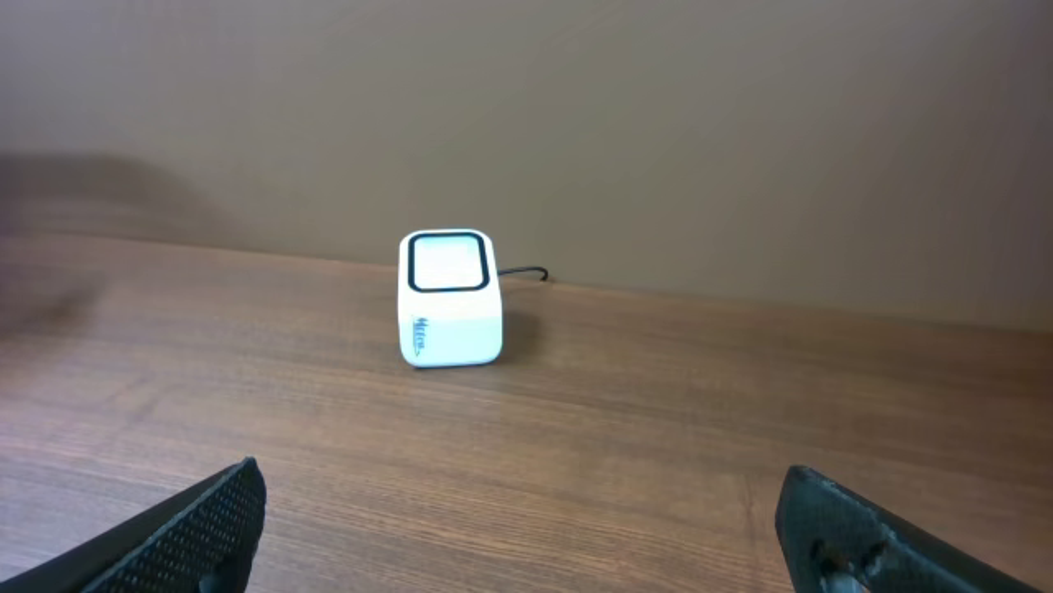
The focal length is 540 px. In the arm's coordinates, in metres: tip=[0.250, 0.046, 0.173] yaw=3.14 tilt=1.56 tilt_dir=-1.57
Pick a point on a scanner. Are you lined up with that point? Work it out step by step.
Scanner: at (448, 297)
Spot straight below the gripper: below the image
Offset right in the image ~ -0.062 m
Offset up in the image ~ 0.349 m
Image right, in the arm's axes = (cos(yaw), sin(yaw)) = (cos(3.14), sin(3.14)) = (-1.000, 0.002)
Image up, in the arm's axes = (-sin(yaw), cos(yaw)) = (-0.002, -1.000)
Move = offset right * image right + offset up * image up = -0.062 * (-1.000, 0.002) + 0.349 * (-0.002, -1.000) = (0.061, -0.349) m
New position = tip + move = (0.250, 0.046) + (0.061, -0.349) = (0.311, -0.303) m
Length of the move = sqrt(0.061**2 + (-0.349)**2) = 0.354 m
Lined up (within 0.02 m)? 0.354 >= 0.02, so no
